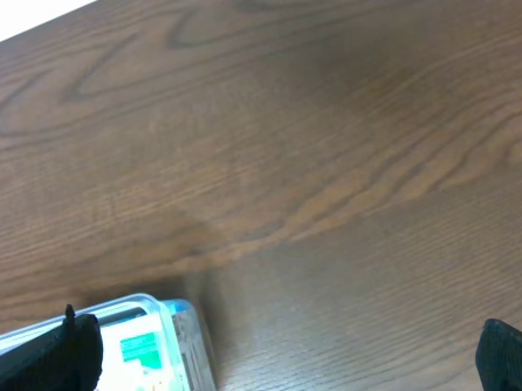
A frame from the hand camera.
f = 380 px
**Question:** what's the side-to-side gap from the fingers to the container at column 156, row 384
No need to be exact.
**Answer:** Left: 12 centimeters.

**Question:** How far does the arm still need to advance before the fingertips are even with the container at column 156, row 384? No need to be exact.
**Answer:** 16 centimeters.

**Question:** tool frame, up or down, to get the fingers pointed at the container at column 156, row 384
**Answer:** Down.

